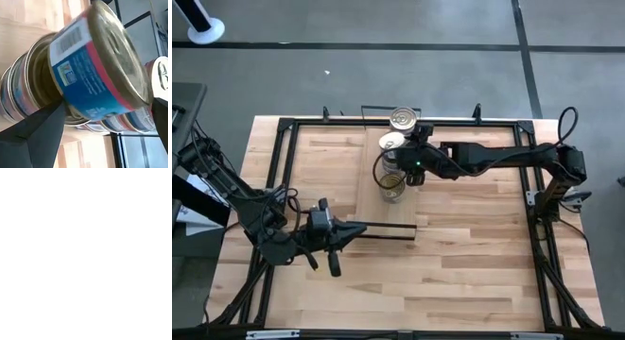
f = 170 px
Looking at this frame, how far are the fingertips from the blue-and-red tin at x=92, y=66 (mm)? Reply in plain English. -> The gap is 35 millimeters.
